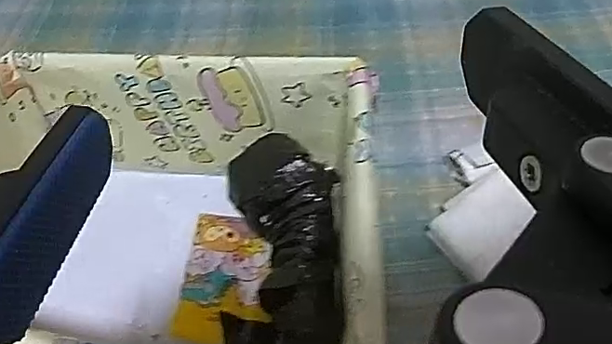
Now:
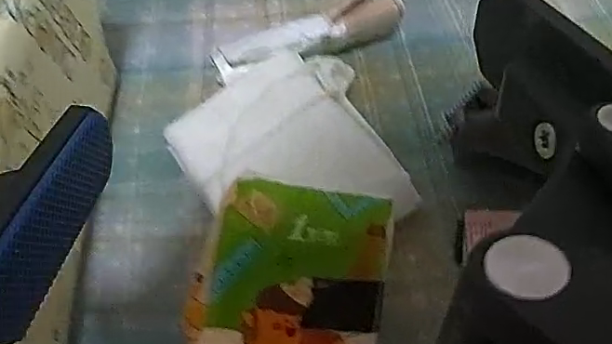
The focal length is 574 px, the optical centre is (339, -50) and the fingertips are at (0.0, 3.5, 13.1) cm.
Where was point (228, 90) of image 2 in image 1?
[476, 188]
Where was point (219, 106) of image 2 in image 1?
[475, 202]
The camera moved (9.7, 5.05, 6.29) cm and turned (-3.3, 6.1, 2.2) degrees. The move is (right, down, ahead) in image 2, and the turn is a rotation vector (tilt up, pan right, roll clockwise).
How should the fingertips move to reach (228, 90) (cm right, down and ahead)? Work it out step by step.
Same point in image 1: (476, 188)
Lens distortion: too large to triangulate
Depth by eye: about 23.4 cm
Right of the camera: about -4.7 cm
Down from the camera: about 5.9 cm
Offset = (right, down, depth) - fingertips = (-4.7, 5.9, 23.4) - (0.0, 3.5, 13.1) = (-4.7, 2.4, 10.3) cm
Between the fingers? no
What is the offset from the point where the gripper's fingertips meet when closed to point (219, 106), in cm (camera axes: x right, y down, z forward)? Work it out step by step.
Same point in image 1: (475, 202)
Lens distortion: too large to triangulate
Depth by eye: about 22.9 cm
Right of the camera: about -5.0 cm
Down from the camera: about 6.5 cm
Offset = (right, down, depth) - fingertips = (-5.0, 6.5, 22.9) - (0.0, 3.5, 13.1) = (-5.0, 3.0, 9.8) cm
Between the fingers? no
